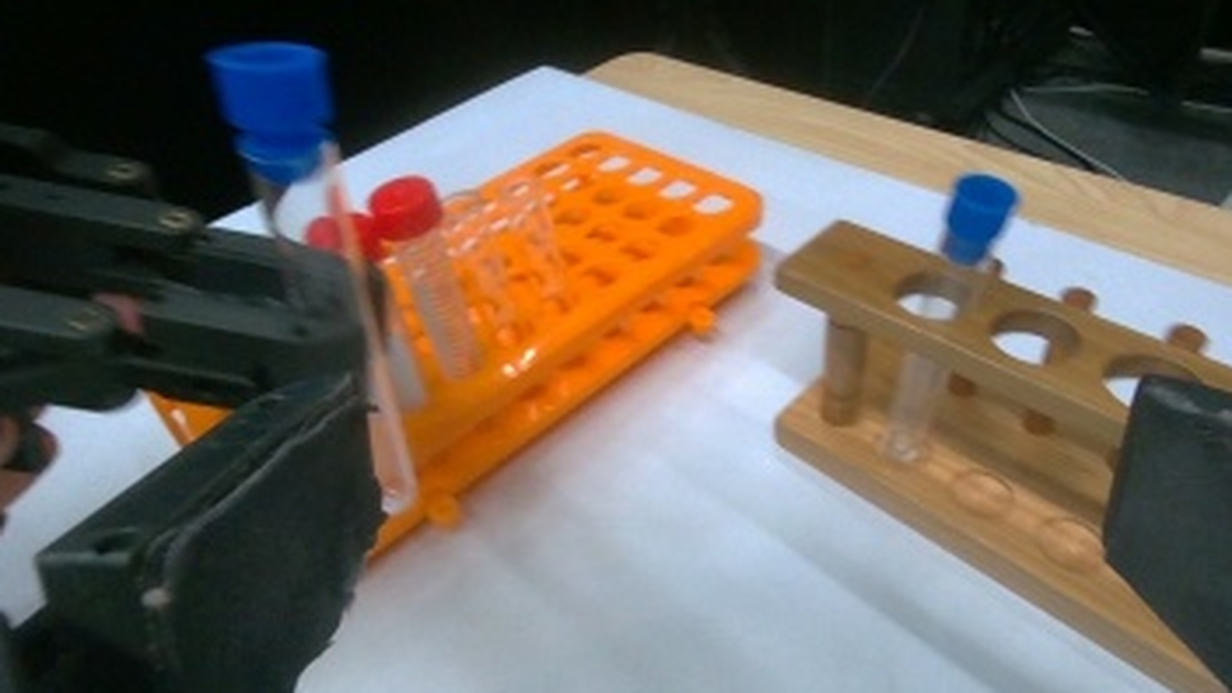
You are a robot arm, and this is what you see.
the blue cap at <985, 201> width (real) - 0.014 m
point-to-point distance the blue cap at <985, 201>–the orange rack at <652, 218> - 0.171 m
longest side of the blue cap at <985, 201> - 0.022 m
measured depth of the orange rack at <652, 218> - 0.335 m
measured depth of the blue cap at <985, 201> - 0.189 m
